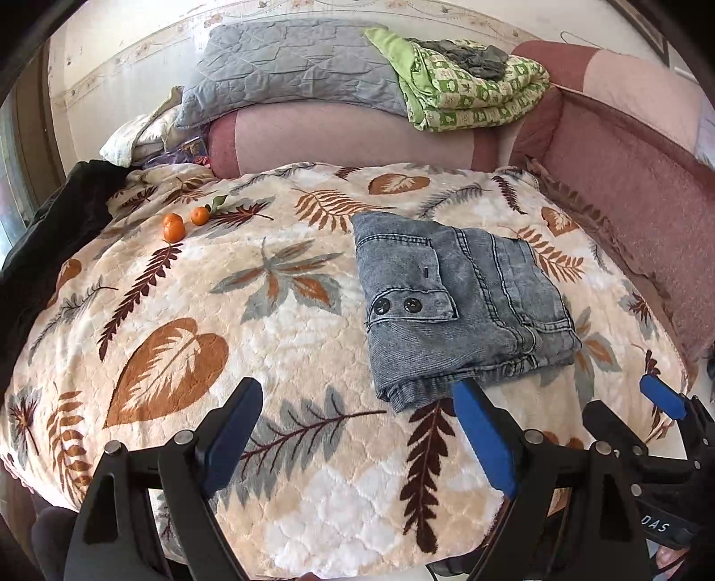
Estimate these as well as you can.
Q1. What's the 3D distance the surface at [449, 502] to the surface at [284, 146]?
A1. 0.723 m

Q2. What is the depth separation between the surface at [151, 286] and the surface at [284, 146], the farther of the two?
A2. 0.275 m

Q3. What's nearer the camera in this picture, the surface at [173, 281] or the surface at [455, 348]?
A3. the surface at [455, 348]

